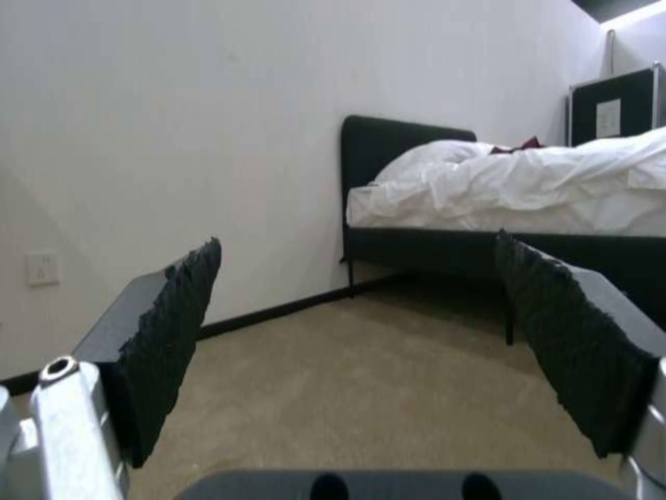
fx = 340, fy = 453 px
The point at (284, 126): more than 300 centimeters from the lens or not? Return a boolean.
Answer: False
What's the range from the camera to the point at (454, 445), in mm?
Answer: 832
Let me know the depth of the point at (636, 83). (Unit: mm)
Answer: 3794
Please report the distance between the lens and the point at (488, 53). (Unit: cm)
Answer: 309.9
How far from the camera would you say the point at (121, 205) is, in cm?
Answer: 139.3
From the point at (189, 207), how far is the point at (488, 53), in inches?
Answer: 112.6
